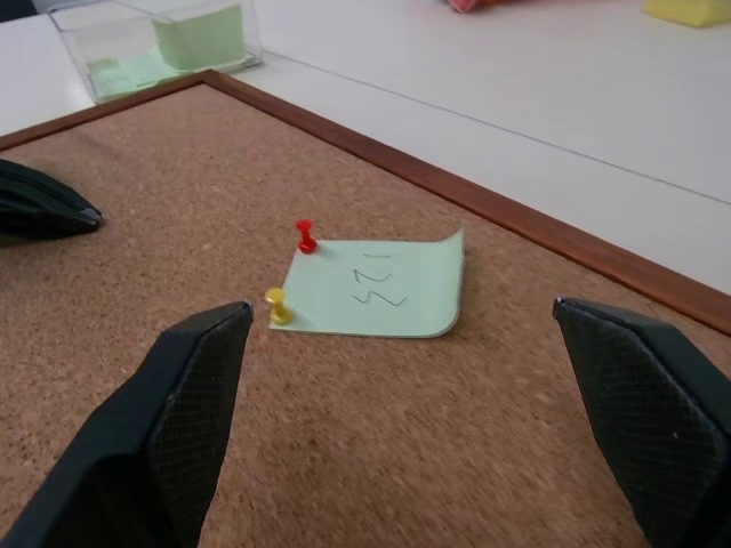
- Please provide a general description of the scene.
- A wood-framed corkboard lies on a white surface, with a pale green note held to it by a red pushpin and a yellow pushpin. Dark gripper fingers extend into view from the lower left and right, and another dark object is at the left edge. A clear container holding green paper stands in the background.
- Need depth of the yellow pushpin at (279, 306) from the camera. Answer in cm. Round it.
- 16 cm
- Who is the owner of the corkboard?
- The photo cannot show its owner.
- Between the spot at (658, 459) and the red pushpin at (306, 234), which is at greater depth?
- the red pushpin at (306, 234)
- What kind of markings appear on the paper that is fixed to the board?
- Dark handwritten strokes, some of them wavy
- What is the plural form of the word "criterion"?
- Criteria
